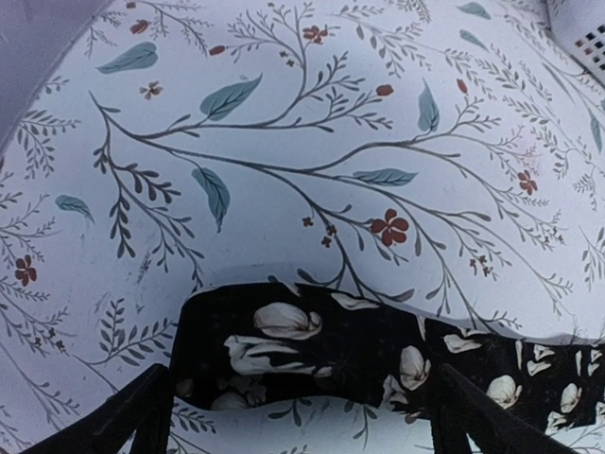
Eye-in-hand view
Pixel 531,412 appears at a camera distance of 0.11 meters.
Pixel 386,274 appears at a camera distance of 0.13 meters.
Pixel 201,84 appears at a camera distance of 0.14 meters.
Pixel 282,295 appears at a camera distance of 0.10 meters.
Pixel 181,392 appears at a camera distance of 0.08 meters.
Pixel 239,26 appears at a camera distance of 0.15 meters.
